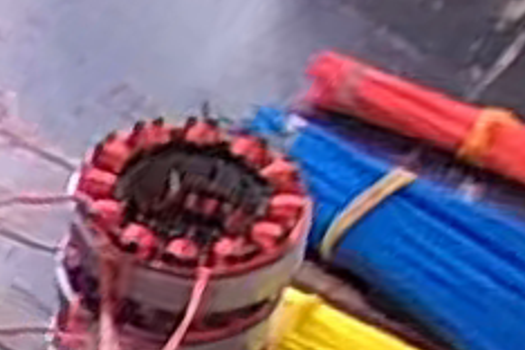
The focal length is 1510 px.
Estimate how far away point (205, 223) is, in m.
0.550
